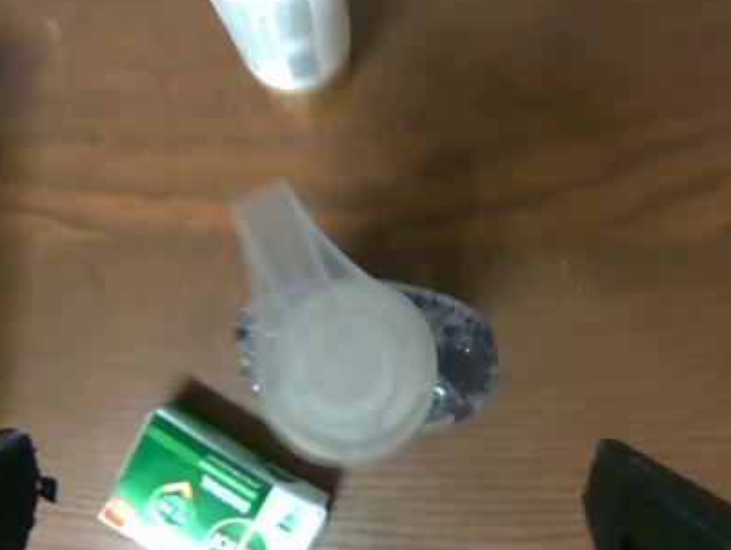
If the gripper were moved 0.05 meters forward, would its fingertips pass beyond the small green box at (206, 505)? Yes or no?
No

Can you tell me which way the gripper should slide sideways to line up with the small green box at (206, 505)?
Left

